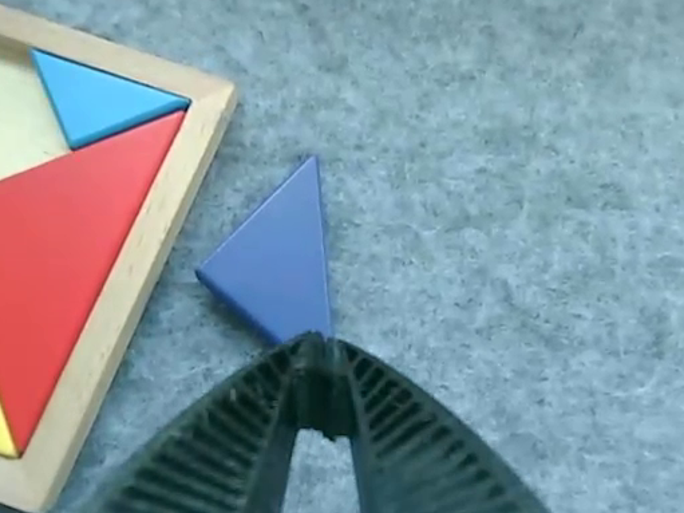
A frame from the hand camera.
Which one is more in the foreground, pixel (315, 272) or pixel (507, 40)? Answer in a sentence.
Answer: Of pixel (315, 272) and pixel (507, 40), the lower depth value goes to pixel (315, 272).
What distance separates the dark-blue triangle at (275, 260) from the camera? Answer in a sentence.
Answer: The distance between the lens and the dark-blue triangle at (275, 260) is 158 mm.
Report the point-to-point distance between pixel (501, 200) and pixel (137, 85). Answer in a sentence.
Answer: The vector from pixel (501, 200) to pixel (137, 85) has a length of 110 mm.
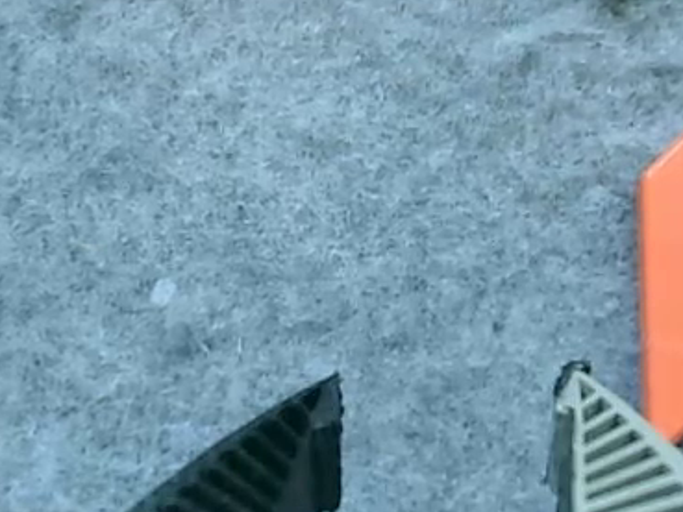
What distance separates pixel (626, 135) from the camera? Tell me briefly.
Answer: The distance between the lens and pixel (626, 135) is 150 mm.
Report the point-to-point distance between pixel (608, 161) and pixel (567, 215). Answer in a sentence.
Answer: The vector from pixel (608, 161) to pixel (567, 215) has a length of 12 mm.
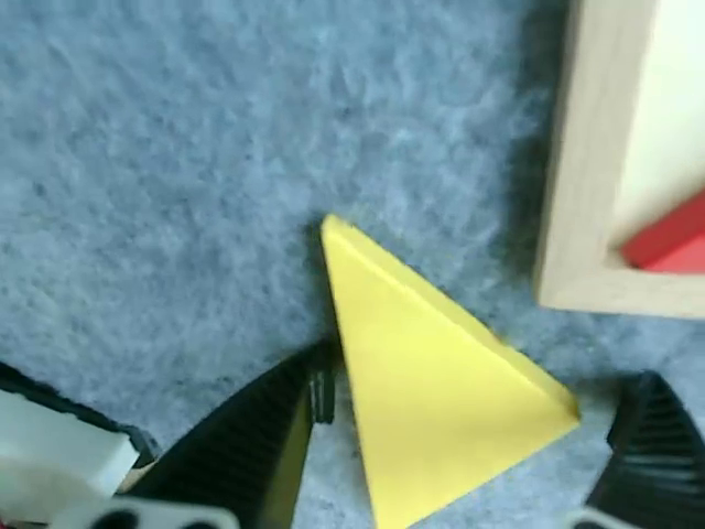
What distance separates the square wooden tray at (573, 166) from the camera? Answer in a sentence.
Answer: The distance between the lens and the square wooden tray at (573, 166) is 77 mm.
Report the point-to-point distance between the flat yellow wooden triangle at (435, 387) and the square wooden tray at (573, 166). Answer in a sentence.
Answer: The vector from the flat yellow wooden triangle at (435, 387) to the square wooden tray at (573, 166) has a length of 56 mm.
